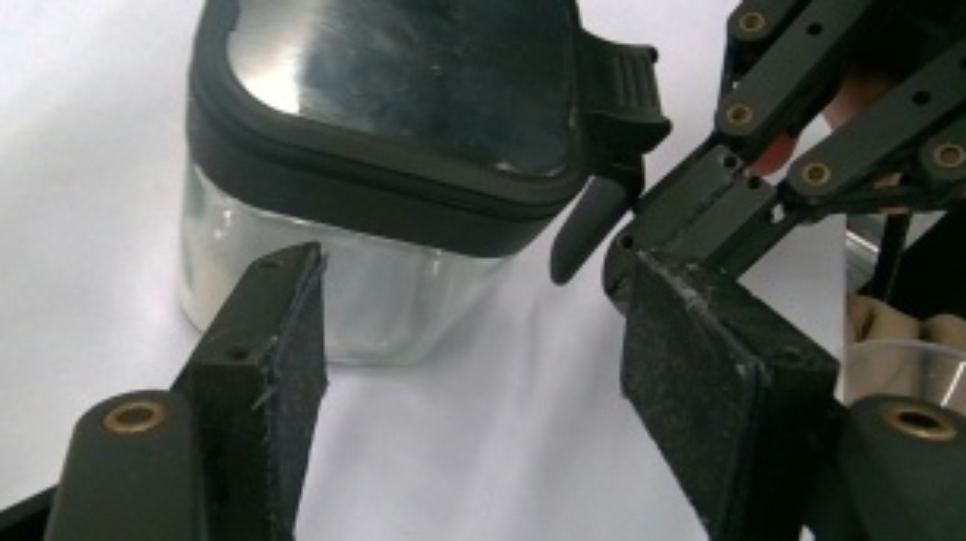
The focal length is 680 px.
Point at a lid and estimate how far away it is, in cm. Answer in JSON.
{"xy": [391, 108], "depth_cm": 11.4}
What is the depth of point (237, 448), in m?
0.073
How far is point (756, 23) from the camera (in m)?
0.153
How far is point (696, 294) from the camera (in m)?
0.088
